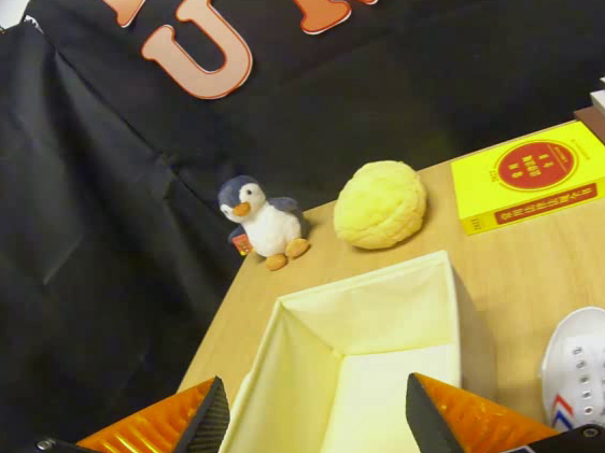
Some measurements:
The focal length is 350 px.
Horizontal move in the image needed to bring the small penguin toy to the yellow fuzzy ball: right.
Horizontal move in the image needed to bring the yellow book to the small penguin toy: left.
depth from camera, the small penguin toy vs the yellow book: farther
